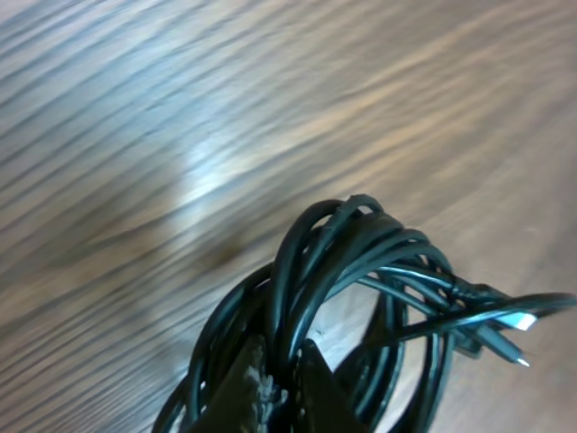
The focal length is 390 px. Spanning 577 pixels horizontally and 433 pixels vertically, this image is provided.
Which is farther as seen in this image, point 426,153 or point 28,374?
point 426,153

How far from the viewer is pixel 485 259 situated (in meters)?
0.249

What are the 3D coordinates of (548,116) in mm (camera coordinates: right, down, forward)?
(172, -66, 256)

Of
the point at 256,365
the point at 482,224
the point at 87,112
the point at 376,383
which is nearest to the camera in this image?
the point at 256,365

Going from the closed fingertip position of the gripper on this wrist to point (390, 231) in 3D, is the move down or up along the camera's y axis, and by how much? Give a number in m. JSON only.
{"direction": "up", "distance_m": 0.029}

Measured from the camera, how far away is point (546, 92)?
0.829 feet

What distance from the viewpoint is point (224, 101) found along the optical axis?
0.178m

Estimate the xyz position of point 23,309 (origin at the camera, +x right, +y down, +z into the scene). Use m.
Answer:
(-0.108, 0.038, 0.158)

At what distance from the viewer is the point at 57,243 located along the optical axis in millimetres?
160

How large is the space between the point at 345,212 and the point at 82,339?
0.432 feet

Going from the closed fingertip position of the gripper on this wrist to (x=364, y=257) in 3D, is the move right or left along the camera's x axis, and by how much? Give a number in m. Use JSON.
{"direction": "right", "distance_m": 0.022}

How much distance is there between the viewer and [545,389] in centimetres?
28.7

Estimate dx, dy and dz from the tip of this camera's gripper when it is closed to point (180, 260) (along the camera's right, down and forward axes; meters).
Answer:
(-0.048, -0.014, 0.084)

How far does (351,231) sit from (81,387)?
0.143m

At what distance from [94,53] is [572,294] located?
0.339 meters

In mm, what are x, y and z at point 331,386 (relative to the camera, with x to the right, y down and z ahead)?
(7, 30, 68)

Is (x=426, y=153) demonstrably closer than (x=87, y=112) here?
No

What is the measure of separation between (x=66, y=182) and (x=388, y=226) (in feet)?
0.424

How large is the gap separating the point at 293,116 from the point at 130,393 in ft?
0.495

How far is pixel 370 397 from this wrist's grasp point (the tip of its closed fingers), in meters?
0.060

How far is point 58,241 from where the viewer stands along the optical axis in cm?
16.0

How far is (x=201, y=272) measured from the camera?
0.183m

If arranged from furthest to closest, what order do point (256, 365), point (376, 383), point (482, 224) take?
point (482, 224)
point (376, 383)
point (256, 365)

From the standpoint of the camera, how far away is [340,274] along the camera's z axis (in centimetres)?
10.2

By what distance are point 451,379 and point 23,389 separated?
236 millimetres

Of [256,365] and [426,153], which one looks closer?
[256,365]

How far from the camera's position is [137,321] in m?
0.175
